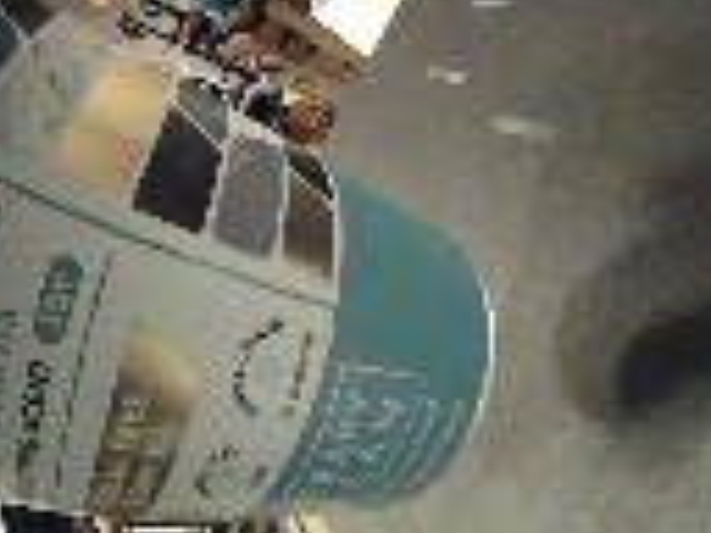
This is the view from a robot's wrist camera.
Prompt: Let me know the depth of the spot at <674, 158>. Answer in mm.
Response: 136 millimeters

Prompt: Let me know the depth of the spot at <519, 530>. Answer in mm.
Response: 160 millimeters

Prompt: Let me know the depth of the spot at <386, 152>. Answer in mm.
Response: 321 millimeters

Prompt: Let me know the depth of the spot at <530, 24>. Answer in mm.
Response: 226 millimeters

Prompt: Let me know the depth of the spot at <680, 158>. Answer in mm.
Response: 134 millimeters

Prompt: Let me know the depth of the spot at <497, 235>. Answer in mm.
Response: 210 millimeters

